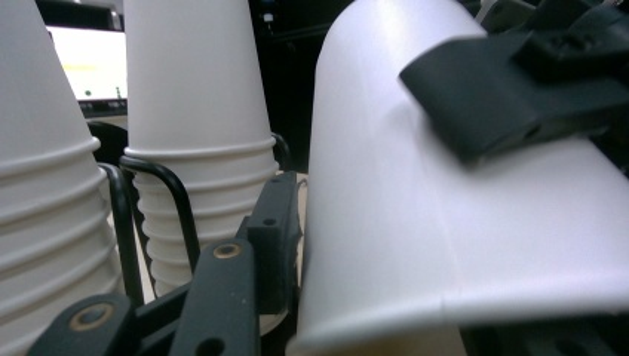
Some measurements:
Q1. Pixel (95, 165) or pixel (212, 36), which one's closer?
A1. pixel (95, 165)

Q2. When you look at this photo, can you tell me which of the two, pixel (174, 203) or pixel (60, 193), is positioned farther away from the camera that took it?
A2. pixel (174, 203)

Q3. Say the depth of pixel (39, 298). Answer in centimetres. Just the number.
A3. 10.8

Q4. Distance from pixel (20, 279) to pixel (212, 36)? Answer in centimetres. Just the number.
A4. 12.8

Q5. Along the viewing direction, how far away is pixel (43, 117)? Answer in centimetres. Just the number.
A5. 11.6

